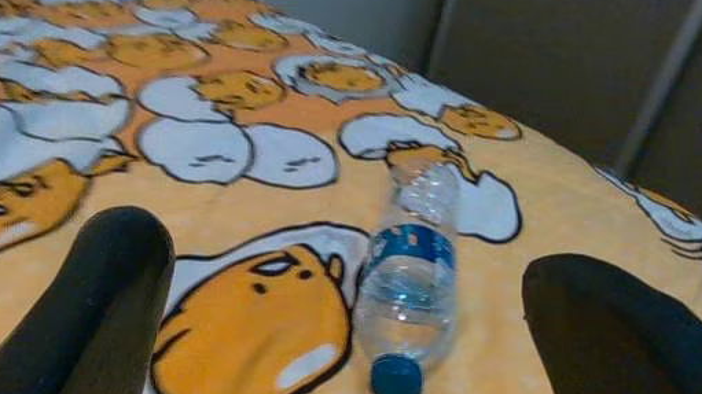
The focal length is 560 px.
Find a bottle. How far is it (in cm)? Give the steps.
Pixel: (403, 310)
Edges: (361, 282), (453, 285)
Apparent size = √((453 − 361)² + (285 − 282)²) = 92 px
Real size ≈ 5.8 cm
Depth = focal length × real size ÷ apparent size = 560 × 5.8 ÷ 92 = 35.3 cm
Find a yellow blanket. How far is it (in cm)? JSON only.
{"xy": [37, 96], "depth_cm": 59.2}
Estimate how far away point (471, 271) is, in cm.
42.0
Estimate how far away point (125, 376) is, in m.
0.082
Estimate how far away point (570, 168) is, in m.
0.613
